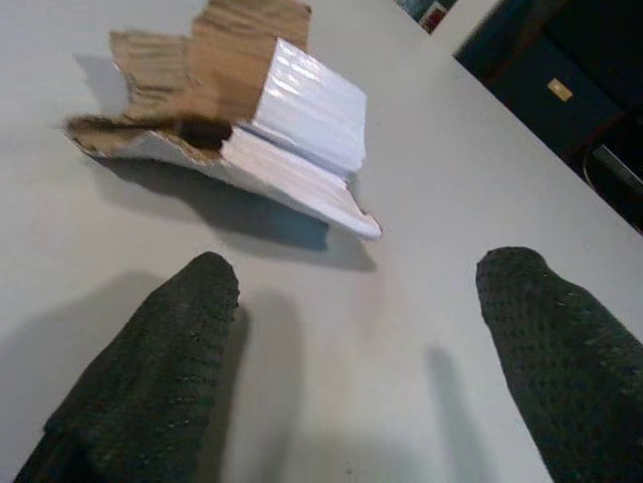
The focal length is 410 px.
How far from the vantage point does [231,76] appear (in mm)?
168

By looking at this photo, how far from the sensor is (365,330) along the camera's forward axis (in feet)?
0.554

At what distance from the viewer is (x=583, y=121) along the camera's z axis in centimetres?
85.4

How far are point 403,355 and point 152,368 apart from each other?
0.130m

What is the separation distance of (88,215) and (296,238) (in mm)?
80

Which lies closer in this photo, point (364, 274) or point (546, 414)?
point (546, 414)

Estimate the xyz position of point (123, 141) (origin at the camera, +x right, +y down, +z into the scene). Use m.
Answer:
(-0.068, -0.036, 0.140)

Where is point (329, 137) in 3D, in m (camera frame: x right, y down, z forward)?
(0.003, -0.044, 0.169)

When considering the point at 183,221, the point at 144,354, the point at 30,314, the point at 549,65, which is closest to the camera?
the point at 144,354

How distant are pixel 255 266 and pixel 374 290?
0.061 metres

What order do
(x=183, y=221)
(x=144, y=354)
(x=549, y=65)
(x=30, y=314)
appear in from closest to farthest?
1. (x=144, y=354)
2. (x=30, y=314)
3. (x=183, y=221)
4. (x=549, y=65)

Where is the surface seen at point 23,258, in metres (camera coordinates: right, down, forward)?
(-0.082, 0.003, 0.111)

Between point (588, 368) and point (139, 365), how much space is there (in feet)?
0.225

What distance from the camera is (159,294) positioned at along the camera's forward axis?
0.246 feet

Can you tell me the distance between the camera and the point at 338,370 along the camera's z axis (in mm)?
148

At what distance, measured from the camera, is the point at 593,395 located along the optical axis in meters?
0.061

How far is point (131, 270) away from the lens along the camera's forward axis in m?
0.127

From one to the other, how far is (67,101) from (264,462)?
5.80 inches

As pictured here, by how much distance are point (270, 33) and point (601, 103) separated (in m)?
0.909

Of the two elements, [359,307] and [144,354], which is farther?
[359,307]

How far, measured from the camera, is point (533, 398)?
0.243ft

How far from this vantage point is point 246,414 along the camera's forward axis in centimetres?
11.7
